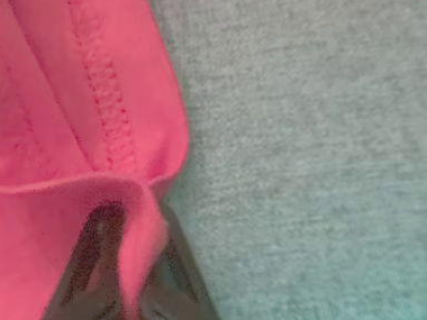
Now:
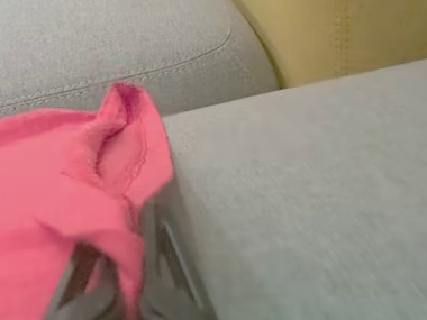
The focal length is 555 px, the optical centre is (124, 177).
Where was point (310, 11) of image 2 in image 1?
out of view
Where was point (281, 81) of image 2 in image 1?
out of view
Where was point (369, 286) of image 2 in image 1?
out of view
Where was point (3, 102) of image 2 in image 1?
out of view
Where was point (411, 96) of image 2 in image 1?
out of view
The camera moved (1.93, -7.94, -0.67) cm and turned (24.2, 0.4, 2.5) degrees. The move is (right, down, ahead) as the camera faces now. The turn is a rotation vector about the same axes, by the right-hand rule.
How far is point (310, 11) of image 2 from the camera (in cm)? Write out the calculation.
Same point in image 1: out of view, so can't triangulate
Depth ≈ 44.7 cm
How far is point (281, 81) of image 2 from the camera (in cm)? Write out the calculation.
Same point in image 1: out of view, so can't triangulate
Depth ≈ 53.1 cm
